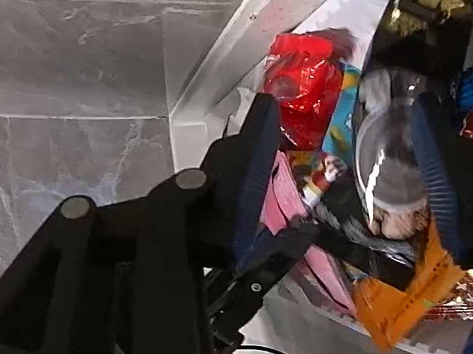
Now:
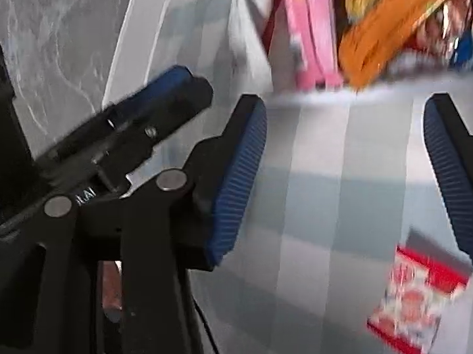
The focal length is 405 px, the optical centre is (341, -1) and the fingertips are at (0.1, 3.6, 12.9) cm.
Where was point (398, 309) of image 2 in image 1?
out of view
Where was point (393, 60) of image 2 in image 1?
[414, 328]
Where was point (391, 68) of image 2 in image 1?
[412, 335]
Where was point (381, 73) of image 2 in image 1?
[404, 337]
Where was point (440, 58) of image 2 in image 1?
[461, 316]
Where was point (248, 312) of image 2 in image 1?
out of view
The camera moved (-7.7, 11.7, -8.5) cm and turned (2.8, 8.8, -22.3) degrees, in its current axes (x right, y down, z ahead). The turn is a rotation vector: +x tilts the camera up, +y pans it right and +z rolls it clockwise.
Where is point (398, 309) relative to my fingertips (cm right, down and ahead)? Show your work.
Match in image 1: out of view, so can't triangulate
Depth by eye ≈ 15.9 cm
Right of the camera ≈ 2.9 cm
Down from the camera ≈ 15.8 cm
Offset = (right, down, depth) − fingertips = (2.9, 15.8, 15.9) − (0.1, 3.6, 12.9) = (2.8, 12.2, 3.0) cm
Between the fingers? no
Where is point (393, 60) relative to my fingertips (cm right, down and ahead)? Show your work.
Match in image 1: (414, 328)
Lens distortion: too large to triangulate
Depth by eye ≈ 21.7 cm
Right of the camera = (x − centre x) × depth / focal length = (393 − 341) × 21.7 / 405 = 2.8 cm
Down from the camera = (y − centre y) × depth / focal length = (60 − (-1)) × 21.7 / 405 = 3.3 cm
Offset = (right, down, depth) − fingertips = (2.8, 3.3, 21.7) − (0.1, 3.6, 12.9) = (2.7, -0.3, 8.8) cm
Between the fingers? no
